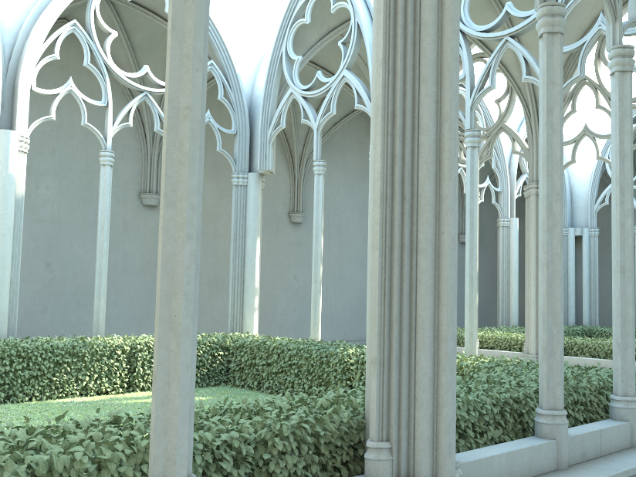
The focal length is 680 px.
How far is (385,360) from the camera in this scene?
4025 mm

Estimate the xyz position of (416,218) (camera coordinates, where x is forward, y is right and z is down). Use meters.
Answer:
(4.11, 0.59, -0.12)

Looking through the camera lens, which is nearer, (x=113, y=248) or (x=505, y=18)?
(x=505, y=18)

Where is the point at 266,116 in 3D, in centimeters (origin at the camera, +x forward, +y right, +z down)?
(1330, -99, -235)

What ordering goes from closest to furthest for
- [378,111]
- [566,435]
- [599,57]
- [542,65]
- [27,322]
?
[378,111] < [566,435] < [542,65] < [599,57] < [27,322]

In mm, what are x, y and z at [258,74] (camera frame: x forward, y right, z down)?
(14717, -1270, -3498)

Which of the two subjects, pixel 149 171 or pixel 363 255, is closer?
pixel 149 171

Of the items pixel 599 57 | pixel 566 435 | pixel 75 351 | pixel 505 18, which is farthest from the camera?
pixel 599 57

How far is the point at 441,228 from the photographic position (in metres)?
4.10

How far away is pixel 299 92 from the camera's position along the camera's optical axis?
1259 centimetres

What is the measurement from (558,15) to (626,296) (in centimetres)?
258

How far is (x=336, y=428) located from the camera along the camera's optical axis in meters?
4.43

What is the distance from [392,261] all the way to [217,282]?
14429 millimetres

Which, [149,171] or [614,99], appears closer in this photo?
[614,99]

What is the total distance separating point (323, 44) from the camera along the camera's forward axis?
45.3 ft

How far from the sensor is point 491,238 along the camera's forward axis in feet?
86.6

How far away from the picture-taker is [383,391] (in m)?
4.01

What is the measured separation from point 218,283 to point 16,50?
8442 millimetres

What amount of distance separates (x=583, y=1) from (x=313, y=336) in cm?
800

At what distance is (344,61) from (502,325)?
418 inches

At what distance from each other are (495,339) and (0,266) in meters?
9.88

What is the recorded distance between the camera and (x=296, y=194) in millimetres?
19871

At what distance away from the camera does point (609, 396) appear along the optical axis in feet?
21.9
